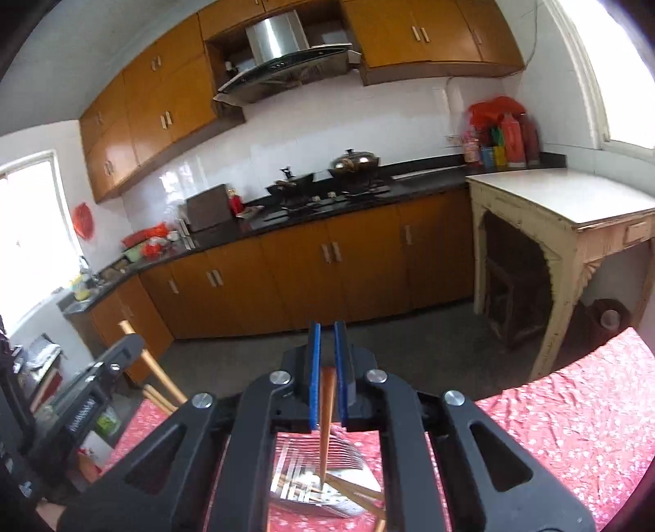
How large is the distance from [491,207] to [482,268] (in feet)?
1.392

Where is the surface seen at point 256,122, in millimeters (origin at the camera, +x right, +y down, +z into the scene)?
(-504, -1049, 1556)

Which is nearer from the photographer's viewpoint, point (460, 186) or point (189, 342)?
point (460, 186)

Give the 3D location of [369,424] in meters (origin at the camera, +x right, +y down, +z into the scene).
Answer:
(0.013, 0.046, 0.063)

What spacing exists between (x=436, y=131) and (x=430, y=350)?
142.8 cm

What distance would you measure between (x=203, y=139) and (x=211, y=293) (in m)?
1.140

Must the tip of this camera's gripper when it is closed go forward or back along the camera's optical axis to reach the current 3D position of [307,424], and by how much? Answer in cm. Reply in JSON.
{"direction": "back", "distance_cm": 6.9}

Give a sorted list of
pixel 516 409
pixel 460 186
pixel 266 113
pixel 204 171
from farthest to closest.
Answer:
pixel 204 171, pixel 266 113, pixel 460 186, pixel 516 409

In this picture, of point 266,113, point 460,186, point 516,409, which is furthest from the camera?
point 266,113

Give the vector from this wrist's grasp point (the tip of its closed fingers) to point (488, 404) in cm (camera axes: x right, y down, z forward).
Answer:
(26.0, 18.4, 16.9)

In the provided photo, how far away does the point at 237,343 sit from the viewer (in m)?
1.661

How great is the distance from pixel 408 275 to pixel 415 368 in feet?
1.661

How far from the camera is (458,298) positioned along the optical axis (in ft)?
4.500

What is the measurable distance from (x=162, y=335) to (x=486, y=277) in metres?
2.306

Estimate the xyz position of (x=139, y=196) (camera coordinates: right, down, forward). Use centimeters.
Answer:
(-182.7, -69.2, 188.6)

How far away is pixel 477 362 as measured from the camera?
98.7 centimetres

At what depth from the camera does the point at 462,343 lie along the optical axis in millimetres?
1129

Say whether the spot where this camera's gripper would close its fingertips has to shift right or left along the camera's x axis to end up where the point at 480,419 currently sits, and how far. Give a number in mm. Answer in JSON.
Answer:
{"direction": "right", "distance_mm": 41}

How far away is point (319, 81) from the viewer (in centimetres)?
139.2

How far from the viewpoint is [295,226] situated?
1274 millimetres

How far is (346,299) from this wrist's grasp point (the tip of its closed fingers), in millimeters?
1325

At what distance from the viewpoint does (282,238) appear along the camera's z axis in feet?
4.294

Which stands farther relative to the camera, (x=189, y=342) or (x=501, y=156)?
(x=189, y=342)

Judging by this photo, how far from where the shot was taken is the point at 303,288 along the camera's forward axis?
1.436m

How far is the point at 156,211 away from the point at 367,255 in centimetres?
195.9

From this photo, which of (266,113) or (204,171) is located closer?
(266,113)

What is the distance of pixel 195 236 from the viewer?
5.678 ft
